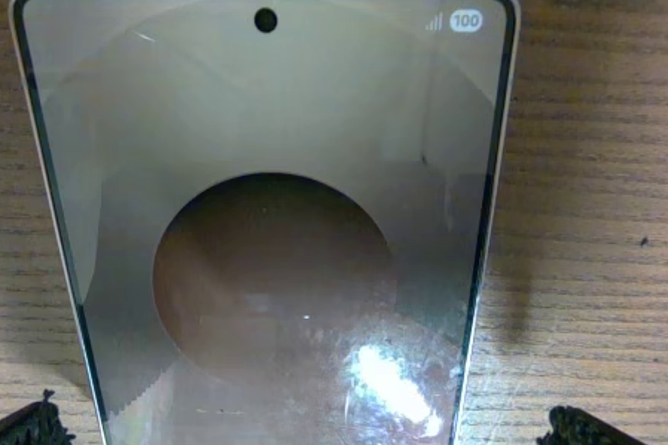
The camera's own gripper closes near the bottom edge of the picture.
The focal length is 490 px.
Q1. Which way should you move, and how far in each direction, so you point directly at the phone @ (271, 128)?
A) left 7 mm and down 57 mm
B) left 7 mm and up 57 mm
A1. B

Q2. I want to know how far the phone is from the camera.
A) 142 mm
B) 82 mm
C) 47 mm
A2. B

